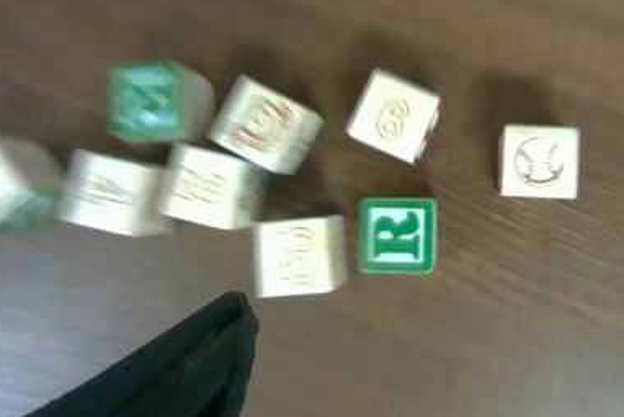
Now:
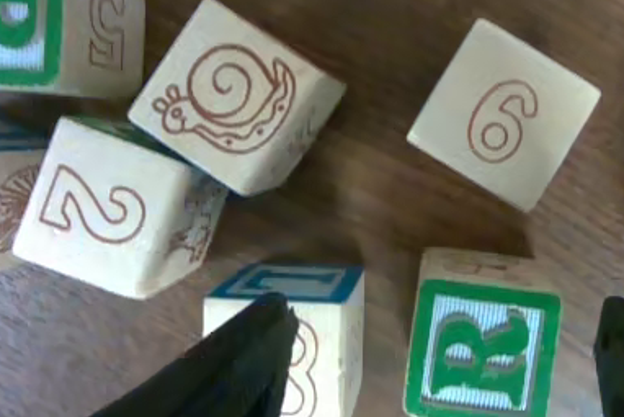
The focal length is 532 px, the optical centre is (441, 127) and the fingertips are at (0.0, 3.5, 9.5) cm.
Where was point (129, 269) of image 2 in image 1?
[224, 215]
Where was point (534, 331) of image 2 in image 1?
[421, 220]
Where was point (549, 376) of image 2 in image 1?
[431, 242]
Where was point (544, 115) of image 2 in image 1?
[413, 113]
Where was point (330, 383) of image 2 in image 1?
[322, 258]
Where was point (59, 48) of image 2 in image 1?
[183, 116]
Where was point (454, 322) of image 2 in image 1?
[381, 220]
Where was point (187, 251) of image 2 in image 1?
[251, 205]
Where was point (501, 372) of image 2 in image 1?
[407, 242]
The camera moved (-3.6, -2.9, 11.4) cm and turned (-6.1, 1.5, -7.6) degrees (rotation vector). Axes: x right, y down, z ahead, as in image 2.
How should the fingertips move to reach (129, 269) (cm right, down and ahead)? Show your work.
Match in image 1: (224, 215)
Lens distortion: small
Corrected for the turn = (224, 215) rotated by (6.1, -1.5, 7.6) degrees = (204, 128)
Parallax in y = 128 − 269 = -141 px
Pixels from centre = 128 − 127 = 1 px
Depth = (focal length × move down − pixels from centre × move ahead) ÷ parallax = (532 × (-2.9) − 1 × 11.4) ÷ (-141) = (-1542.8 − 11.4) ÷ (-141) = -1554.2 ÷ (-141) = 11.0 cm
Right of the camera = (x − centre x) × depth ÷ focal length = (129 − 441) × 11.0 ÷ 532 = -6.5 cm
Down from the camera = (y − centre y) × depth ÷ focal length = (269 − 127) × 11.0 ÷ 532 = 2.9 cm
Offset = (right, down, depth) − fingertips = (-6.5, 2.9, 11.0) − (0.0, 3.5, 9.5) = (-6.5, -0.6, 1.5) cm
Between the fingers? no
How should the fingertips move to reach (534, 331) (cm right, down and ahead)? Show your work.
Match in image 1: (421, 220)
Lens distortion: small
Corrected for the turn = (421, 220) rotated by (6.1, -1.5, 7.6) degrees = (399, 158)
Parallax in y = 158 − 331 = -173 px
Pixels from centre = 158 − 127 = 31 px
Depth = (focal length × move down − pixels from centre × move ahead) ÷ parallax = (532 × (-2.9) − 31 × 11.4) ÷ (-173) = (-1542.8 − 353.4) ÷ (-173) = -1896.2 ÷ (-173) = 11.0 cm
Right of the camera = (x − centre x) × depth ÷ focal length = (534 − 441) × 11.0 ÷ 532 = 1.9 cm
Down from the camera = (y − centre y) × depth ÷ focal length = (331 − 127) × 11.0 ÷ 532 = 4.2 cm
Offset = (right, down, depth) − fingertips = (1.9, 4.2, 11.0) − (0.0, 3.5, 9.5) = (1.9, 0.7, 1.5) cm
Between the fingers? maybe
